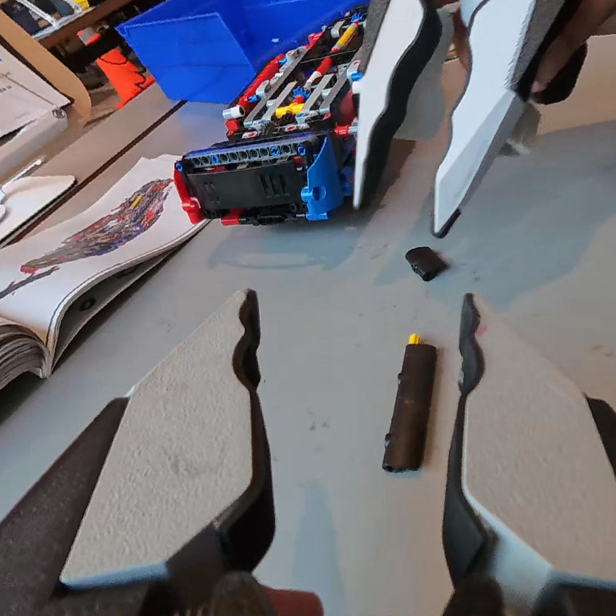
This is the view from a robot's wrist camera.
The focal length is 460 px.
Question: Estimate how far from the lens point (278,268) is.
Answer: 32.2 cm

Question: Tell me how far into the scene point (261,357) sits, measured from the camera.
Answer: 26.4 cm

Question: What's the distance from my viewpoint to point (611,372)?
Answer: 17.6 cm

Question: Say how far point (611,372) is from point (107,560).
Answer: 19.0 cm

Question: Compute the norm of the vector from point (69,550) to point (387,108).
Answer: 22.1 cm

